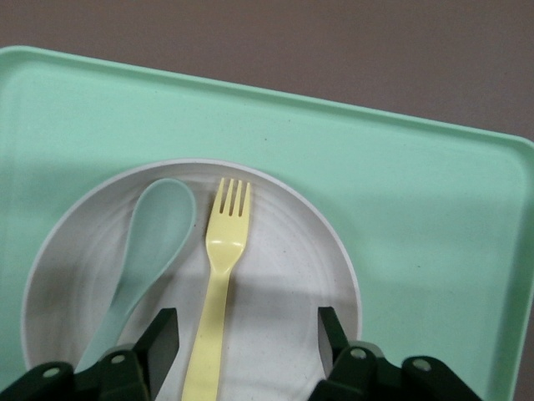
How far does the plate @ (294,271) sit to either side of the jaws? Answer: right: 1.1 inches
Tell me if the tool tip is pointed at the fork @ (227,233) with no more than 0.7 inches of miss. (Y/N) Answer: N
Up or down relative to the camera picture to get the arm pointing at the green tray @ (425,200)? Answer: up
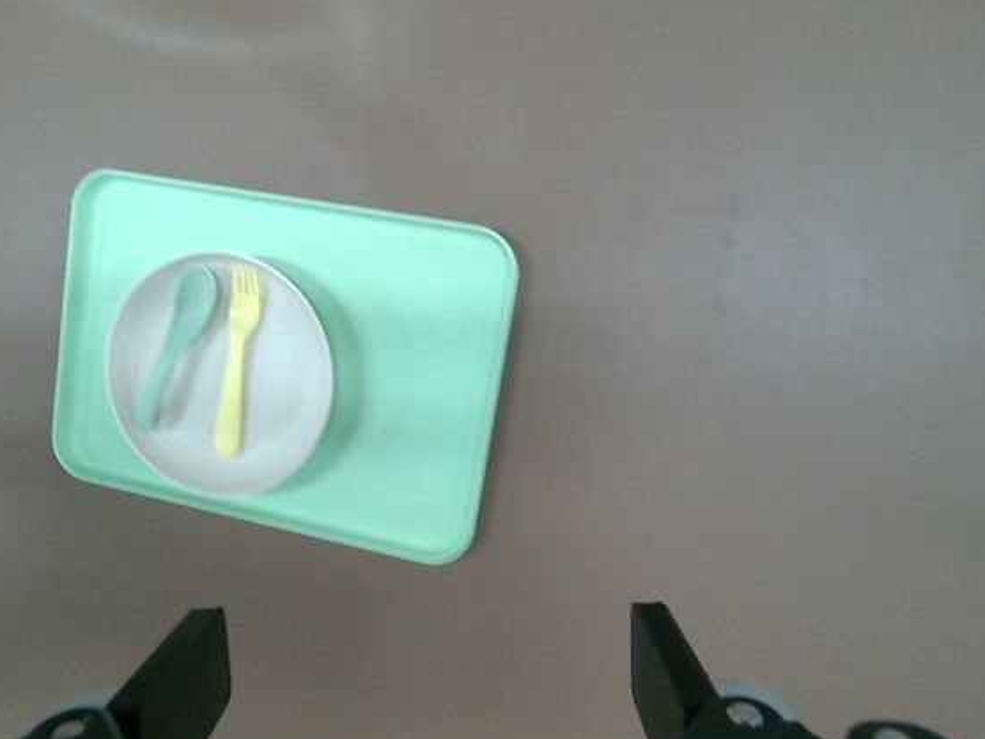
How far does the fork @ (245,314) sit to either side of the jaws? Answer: left: 6.8 inches
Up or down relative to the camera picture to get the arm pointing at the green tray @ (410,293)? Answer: up
